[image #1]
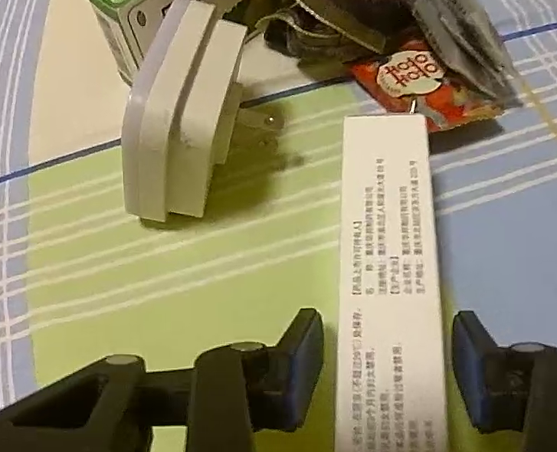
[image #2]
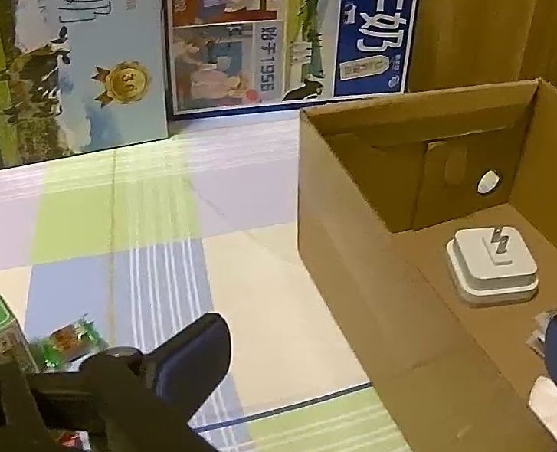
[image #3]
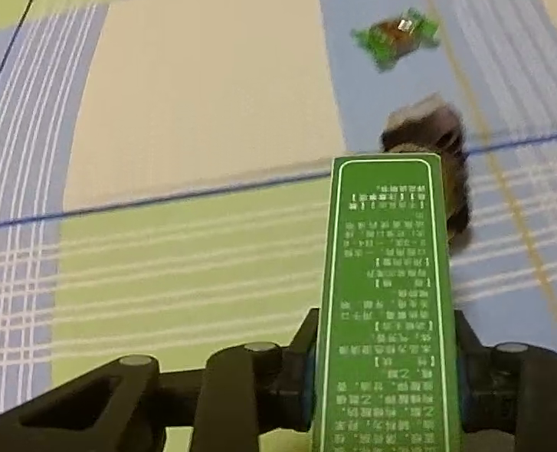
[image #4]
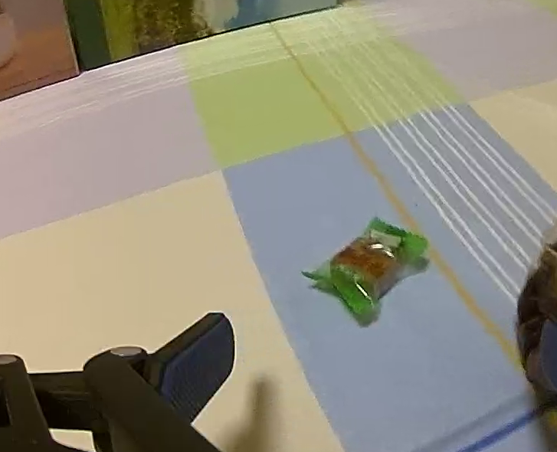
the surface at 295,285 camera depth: 22.9 centimeters
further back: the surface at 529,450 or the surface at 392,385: the surface at 392,385
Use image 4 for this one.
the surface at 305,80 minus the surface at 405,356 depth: 14.6 centimeters
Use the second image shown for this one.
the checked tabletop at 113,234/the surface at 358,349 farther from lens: the checked tabletop at 113,234
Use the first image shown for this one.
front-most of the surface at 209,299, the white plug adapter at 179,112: the white plug adapter at 179,112
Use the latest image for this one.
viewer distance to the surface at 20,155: 31.2 centimeters
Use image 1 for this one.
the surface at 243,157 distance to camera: 22.4 centimeters
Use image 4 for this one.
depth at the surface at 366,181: 27.2 centimeters
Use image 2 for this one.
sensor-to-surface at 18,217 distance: 49.4 centimeters
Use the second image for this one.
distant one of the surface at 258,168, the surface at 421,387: the surface at 258,168
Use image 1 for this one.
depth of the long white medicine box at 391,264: 14.6 centimeters
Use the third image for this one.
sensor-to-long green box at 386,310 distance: 12.3 centimeters
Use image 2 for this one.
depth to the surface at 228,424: 34.4 centimeters
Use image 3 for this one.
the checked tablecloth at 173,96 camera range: 31.3 centimeters
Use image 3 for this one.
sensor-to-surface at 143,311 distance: 24.6 centimeters
